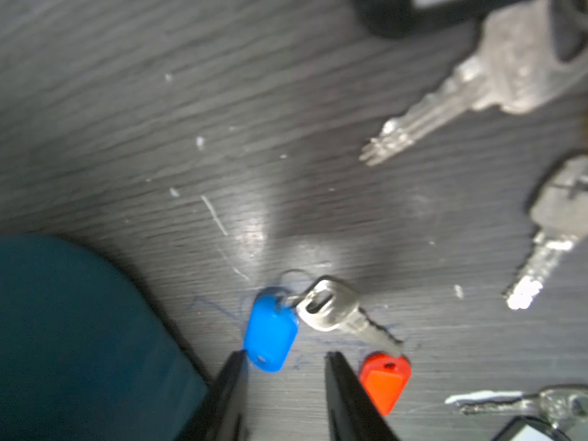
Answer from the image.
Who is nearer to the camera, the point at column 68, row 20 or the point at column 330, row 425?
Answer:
point at column 68, row 20
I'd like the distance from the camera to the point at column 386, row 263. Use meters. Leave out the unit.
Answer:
0.088
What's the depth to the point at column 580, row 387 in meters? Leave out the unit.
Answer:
0.106
